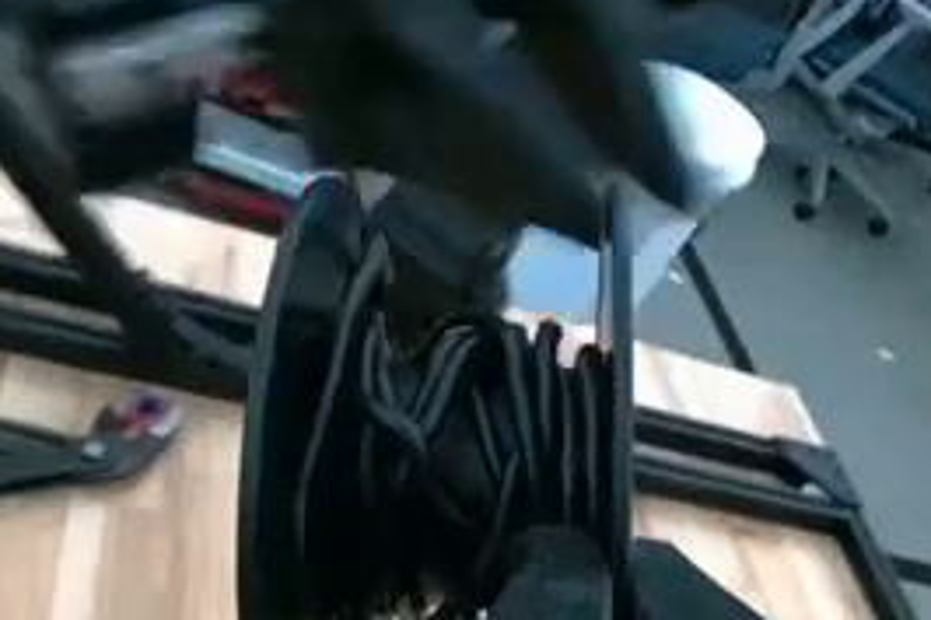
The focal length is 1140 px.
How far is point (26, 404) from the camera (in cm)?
59.6
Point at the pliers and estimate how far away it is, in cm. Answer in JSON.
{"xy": [29, 457], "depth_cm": 55.9}
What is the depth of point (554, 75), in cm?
24.1
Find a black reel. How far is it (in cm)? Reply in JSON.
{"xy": [442, 439], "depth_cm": 12.4}
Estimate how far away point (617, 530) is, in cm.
10.8
